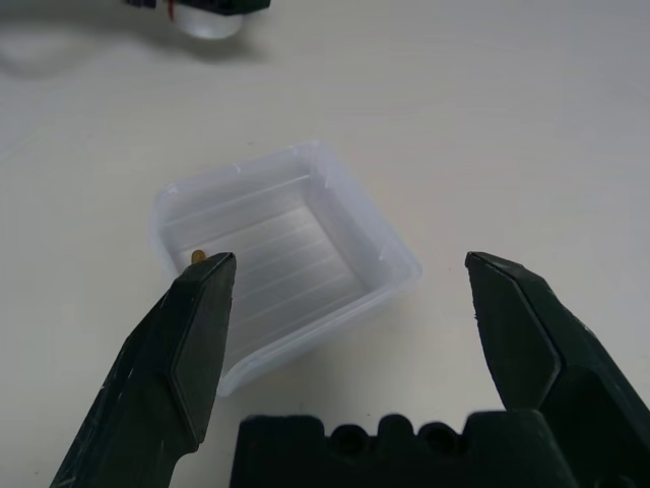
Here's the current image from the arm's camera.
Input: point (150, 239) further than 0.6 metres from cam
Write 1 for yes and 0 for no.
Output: 0
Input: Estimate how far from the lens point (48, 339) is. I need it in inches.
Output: 8.6 inches
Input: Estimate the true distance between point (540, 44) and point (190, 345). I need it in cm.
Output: 56.1 centimetres
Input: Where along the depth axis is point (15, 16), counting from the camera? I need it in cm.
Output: 39.4 centimetres
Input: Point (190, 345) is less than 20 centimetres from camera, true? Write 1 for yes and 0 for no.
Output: 1
